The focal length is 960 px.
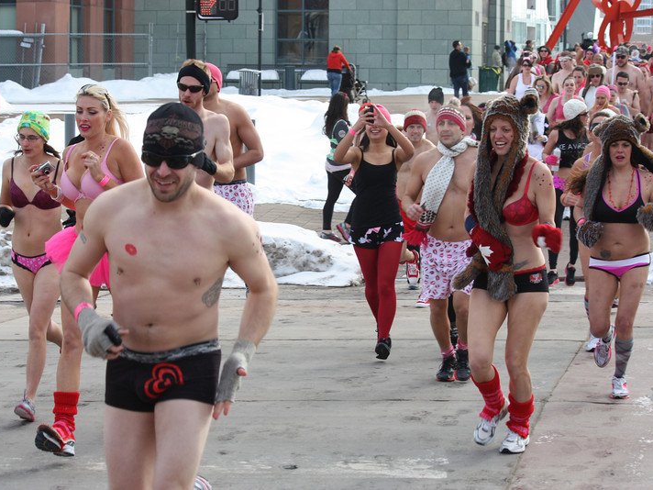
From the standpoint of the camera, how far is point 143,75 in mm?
37045

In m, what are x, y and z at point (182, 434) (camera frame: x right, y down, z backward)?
(-0.51, 0.67, -3.37)

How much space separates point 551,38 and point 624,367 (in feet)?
97.0

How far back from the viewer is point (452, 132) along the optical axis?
6601 millimetres

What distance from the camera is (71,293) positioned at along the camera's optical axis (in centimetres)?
365

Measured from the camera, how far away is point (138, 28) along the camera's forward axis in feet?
126

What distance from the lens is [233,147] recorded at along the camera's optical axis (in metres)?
7.51

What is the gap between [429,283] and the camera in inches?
263

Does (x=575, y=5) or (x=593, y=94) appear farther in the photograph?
(x=575, y=5)

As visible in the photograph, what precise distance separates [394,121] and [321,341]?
14.9 metres

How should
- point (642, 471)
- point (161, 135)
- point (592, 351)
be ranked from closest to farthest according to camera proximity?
point (161, 135), point (642, 471), point (592, 351)

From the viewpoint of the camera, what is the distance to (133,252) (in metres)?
3.52

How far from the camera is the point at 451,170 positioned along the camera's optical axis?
6640 mm

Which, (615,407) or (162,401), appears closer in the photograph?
(162,401)

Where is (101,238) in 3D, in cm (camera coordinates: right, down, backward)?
(-86, -3, -364)

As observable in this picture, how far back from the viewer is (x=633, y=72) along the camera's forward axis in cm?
1816

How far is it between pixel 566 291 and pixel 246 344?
7.28m

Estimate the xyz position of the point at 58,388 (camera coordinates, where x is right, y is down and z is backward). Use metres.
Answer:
(-1.50, 0.80, -5.32)

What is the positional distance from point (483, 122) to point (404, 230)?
186 cm

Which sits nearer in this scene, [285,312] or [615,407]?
[615,407]

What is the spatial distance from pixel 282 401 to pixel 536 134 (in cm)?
795

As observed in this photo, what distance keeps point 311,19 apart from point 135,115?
1740 cm

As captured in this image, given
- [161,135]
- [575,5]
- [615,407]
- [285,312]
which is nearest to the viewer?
[161,135]
